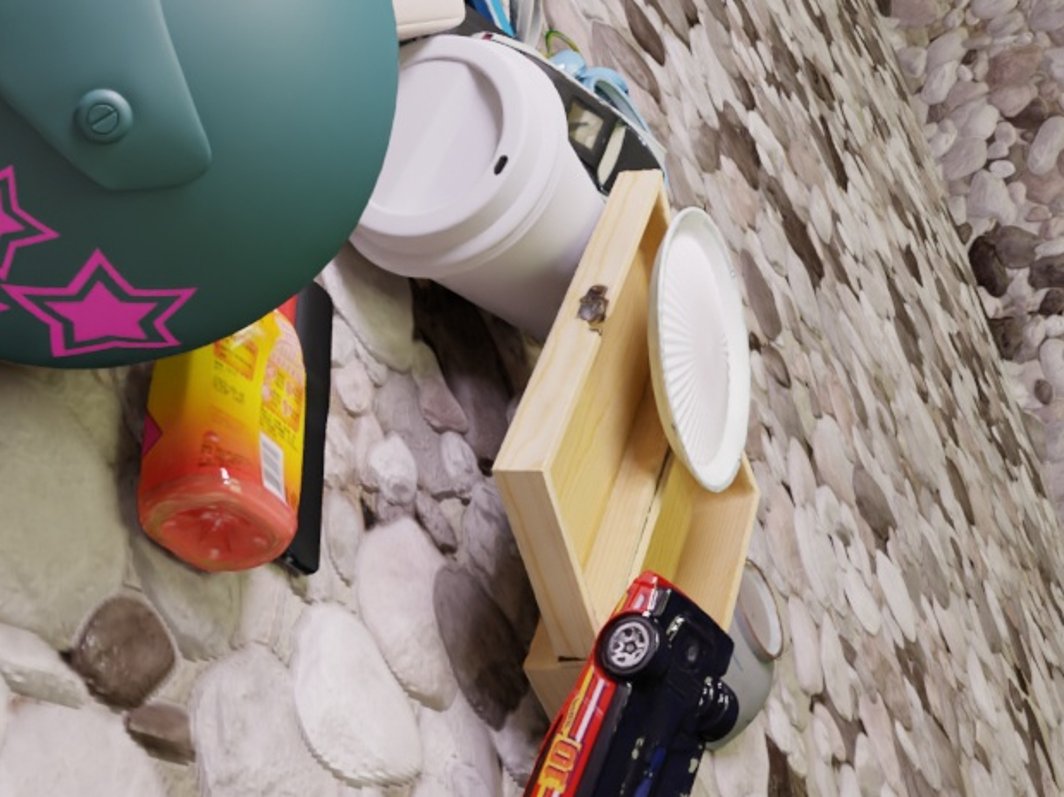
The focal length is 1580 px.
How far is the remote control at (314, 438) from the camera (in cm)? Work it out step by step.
Edge pixels: (314, 282), (303, 576)
Actual size across the view: about 13.0 cm
Size in pixels = sqrt((314 - 303)^2 + (576 - 282)^2) = 294 px
Depth = focal length * actual size / size in pixels = 1580 * 13.0 / 294 = 69.9 cm
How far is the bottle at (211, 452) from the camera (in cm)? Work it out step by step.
Edge pixels: (261, 318), (245, 571)
Actual size across the view: about 10.2 cm
Size in pixels = sqrt((261 - 245)^2 + (571 - 318)^2) = 254 px
Depth = focal length * actual size / size in pixels = 1580 * 10.2 / 254 = 63.4 cm
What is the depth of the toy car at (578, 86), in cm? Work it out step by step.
Edge pixels: (476, 14), (623, 172)
Actual size across the view: about 13.1 cm
Size in pixels = sqrt((623 - 476)^2 + (172 - 14)^2) = 216 px
Depth = focal length * actual size / size in pixels = 1580 * 13.1 / 216 = 95.8 cm
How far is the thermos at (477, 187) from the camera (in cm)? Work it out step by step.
Edge pixels: (512, 47), (409, 278)
Actual size across the view: about 14.1 cm
Size in pixels = sqrt((512 - 409)^2 + (278 - 47)^2) = 253 px
Depth = focal length * actual size / size in pixels = 1580 * 14.1 / 253 = 88.1 cm
